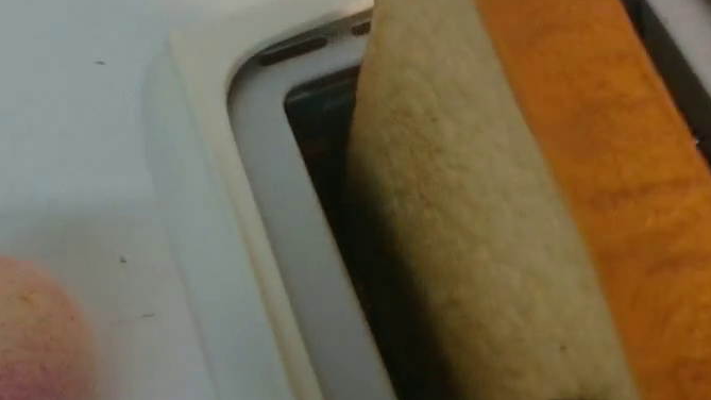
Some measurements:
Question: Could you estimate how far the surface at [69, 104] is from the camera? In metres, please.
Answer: About 0.375 metres

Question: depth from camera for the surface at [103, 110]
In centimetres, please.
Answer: About 37.5 centimetres

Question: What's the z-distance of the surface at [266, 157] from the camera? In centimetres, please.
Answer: About 16.7 centimetres

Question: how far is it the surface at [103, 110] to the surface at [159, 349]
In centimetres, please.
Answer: About 11.0 centimetres

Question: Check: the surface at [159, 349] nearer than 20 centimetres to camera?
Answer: No

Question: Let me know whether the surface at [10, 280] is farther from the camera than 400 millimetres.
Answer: No

